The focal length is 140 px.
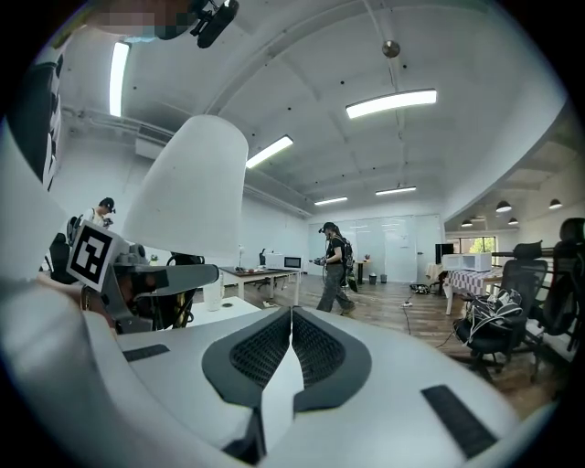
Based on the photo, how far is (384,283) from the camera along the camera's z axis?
12.980 ft

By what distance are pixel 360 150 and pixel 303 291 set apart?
3976 mm

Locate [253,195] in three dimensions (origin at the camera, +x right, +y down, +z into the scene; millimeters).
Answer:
(-1225, -1291, 4132)

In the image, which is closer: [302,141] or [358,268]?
[302,141]

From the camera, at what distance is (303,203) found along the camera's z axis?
5875 mm

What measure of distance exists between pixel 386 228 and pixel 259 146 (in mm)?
4816

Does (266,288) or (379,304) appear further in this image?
(266,288)

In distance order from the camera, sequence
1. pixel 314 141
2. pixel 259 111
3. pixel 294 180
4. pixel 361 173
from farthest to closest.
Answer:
pixel 294 180
pixel 361 173
pixel 314 141
pixel 259 111

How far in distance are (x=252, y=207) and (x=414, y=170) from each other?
517.8 cm

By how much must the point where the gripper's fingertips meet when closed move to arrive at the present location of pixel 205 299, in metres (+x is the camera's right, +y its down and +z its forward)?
(-0.415, 0.251, 0.459)

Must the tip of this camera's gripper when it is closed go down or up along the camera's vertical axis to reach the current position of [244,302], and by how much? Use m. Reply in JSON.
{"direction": "down", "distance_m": 0.327}

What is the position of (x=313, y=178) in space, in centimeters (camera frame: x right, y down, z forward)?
(75.7, -206.4, 468.5)

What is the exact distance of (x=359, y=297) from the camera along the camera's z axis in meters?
2.91

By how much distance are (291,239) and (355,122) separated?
13.972ft

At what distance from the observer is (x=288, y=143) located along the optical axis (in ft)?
6.46

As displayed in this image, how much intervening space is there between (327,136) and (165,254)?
4.38 m

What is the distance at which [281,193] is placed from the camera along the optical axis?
16.066 feet

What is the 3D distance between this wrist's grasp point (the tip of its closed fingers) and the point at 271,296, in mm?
3163

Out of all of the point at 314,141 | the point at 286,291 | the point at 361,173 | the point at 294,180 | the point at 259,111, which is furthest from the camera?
the point at 294,180

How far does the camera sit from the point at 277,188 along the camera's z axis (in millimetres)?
4757

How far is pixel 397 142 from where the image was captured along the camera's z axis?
246.5cm

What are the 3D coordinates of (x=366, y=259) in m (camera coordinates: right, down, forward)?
(2.666, 0.820, 4.578)

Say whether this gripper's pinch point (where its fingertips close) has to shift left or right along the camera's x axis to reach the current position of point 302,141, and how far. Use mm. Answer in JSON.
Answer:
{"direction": "right", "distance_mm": 228}

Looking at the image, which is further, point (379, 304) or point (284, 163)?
point (284, 163)

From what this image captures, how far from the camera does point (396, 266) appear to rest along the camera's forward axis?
4.03 meters

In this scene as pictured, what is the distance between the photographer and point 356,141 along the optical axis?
274.1cm

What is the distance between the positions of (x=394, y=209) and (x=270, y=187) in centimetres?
448.2
